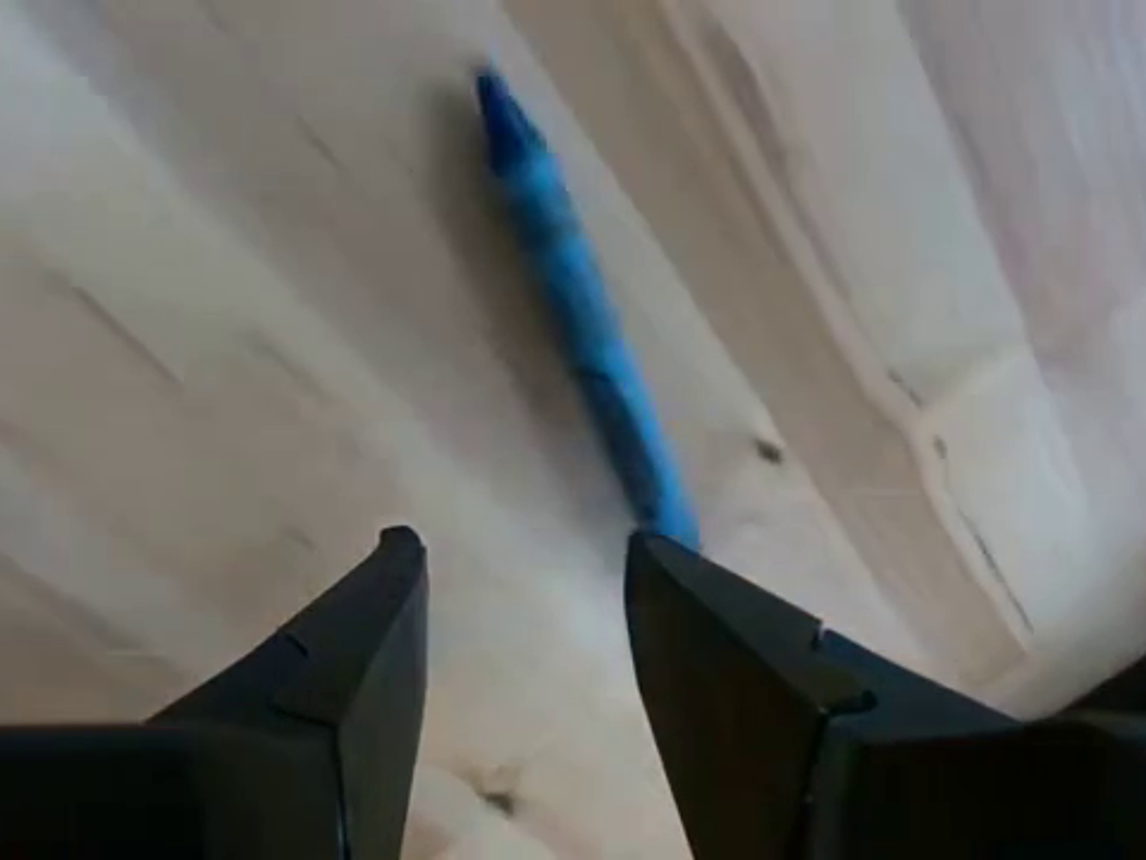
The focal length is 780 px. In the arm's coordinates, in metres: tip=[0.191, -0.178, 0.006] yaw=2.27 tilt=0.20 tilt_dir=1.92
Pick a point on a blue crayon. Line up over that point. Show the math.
Blue crayon: pixel (524, 163)
Spot straight below the gripper: (509, 496)
Gap right in the picture ~ 0.000 m
Gap up in the picture ~ 0.052 m
Picture right, in the arm's axes = (cos(yaw), sin(yaw)) = (cos(2.27), sin(2.27)) = (-0.644, 0.765)
Picture up, in the arm's axes = (-sin(yaw), cos(yaw)) = (-0.765, -0.644)
Move = gap right * picture right + gap up * picture up = 0.000 * (-0.644, 0.765) + 0.052 * (-0.765, -0.644) = (-0.040, -0.033) m
Target = tip + move = (0.191, -0.178) + (-0.040, -0.033) = (0.151, -0.211) m
Distance to move = sqrt((-0.040)**2 + (-0.033)**2) = 0.052 m
Lined up before the move (within 0.02 m)? 0.052 >= 0.02, so no
